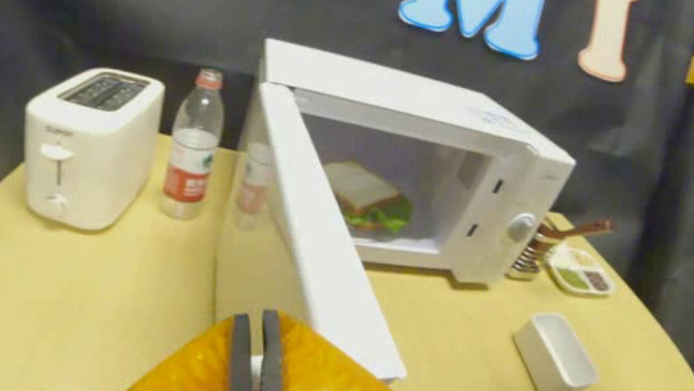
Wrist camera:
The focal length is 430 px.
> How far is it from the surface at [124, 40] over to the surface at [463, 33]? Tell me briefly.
The distance separating the surface at [124, 40] and the surface at [463, 33] is roughly 68.9 cm.
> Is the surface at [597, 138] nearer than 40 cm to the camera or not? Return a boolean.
false
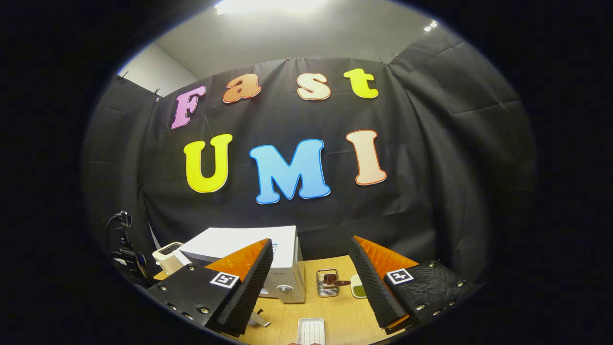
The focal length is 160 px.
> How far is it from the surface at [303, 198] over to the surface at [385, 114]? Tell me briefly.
The distance separating the surface at [303, 198] and the surface at [385, 114] is roughly 68.0 cm.
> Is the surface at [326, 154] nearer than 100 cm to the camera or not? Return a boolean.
true
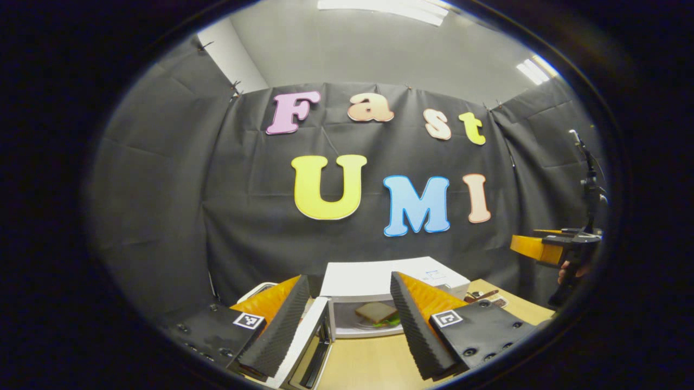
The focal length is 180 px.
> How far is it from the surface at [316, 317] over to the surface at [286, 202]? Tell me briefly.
The distance separating the surface at [316, 317] and the surface at [286, 202] is roughly 57.4 cm.
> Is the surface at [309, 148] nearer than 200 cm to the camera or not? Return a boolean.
true
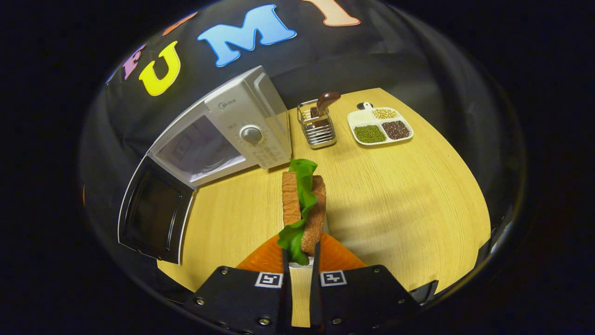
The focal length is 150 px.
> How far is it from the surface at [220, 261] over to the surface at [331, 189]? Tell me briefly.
The distance separating the surface at [220, 261] and the surface at [331, 189] is roughly 33.8 cm.
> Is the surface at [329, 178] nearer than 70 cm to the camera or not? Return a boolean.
true
